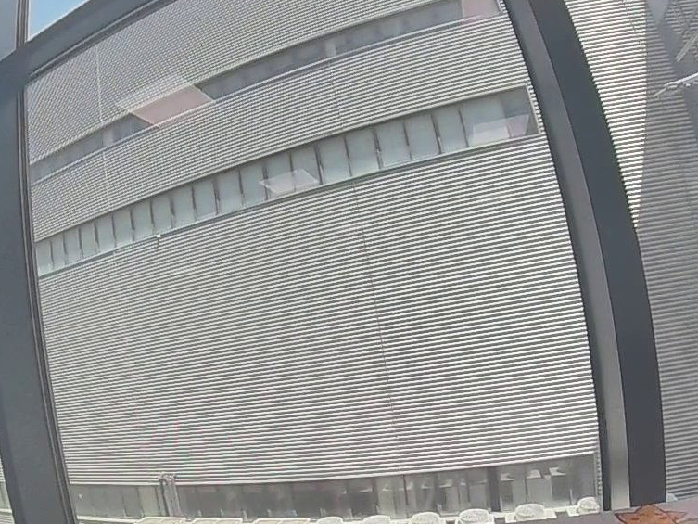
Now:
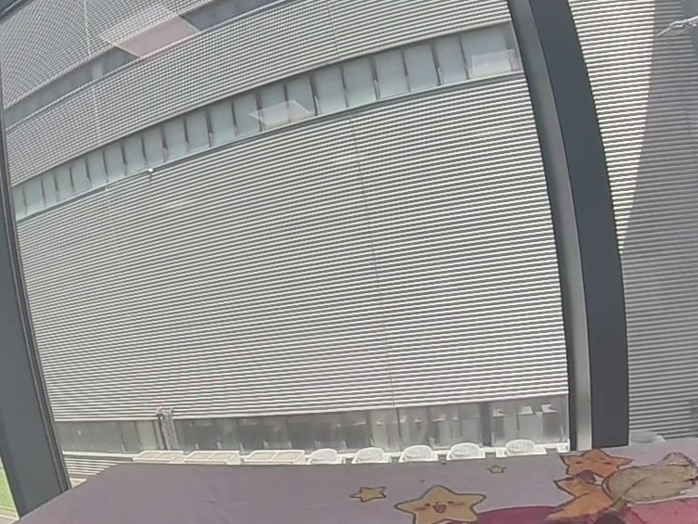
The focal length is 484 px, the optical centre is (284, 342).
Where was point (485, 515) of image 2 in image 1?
out of view
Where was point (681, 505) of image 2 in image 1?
out of view
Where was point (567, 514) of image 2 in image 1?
out of view
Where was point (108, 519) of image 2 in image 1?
out of view
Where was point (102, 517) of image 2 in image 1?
out of view
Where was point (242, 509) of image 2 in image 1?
out of view
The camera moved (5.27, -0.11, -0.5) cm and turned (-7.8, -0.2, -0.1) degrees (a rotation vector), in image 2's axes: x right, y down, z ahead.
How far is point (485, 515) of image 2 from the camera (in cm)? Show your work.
Same point in image 1: out of view, so can't triangulate
Depth ≈ 34.0 cm
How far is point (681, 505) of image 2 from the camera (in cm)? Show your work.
Same point in image 1: out of view, so can't triangulate
Depth ≈ 28.1 cm
